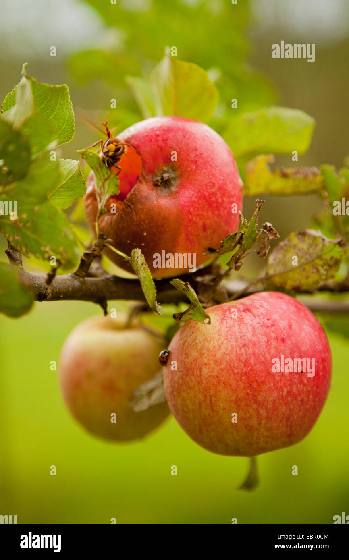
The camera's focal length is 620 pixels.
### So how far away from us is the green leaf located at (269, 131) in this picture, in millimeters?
About 315 mm

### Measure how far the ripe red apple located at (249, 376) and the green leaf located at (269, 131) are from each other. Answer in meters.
About 0.14 m

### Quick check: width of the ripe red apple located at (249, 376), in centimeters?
About 6 cm

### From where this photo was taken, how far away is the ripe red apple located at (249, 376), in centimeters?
About 23 cm

